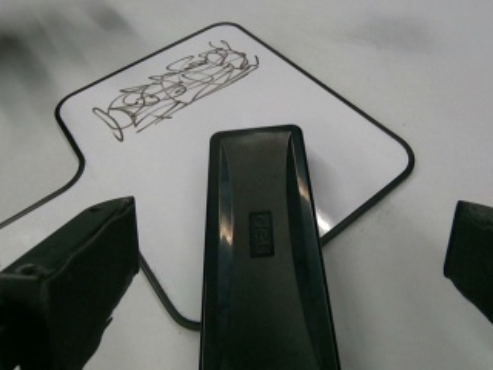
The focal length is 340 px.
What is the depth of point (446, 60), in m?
0.242
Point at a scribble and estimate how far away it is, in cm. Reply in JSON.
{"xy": [199, 74], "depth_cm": 25.1}
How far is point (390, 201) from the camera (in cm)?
18.2
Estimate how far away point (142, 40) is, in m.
0.291
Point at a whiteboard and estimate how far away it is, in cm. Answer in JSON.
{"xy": [217, 84], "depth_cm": 24.3}
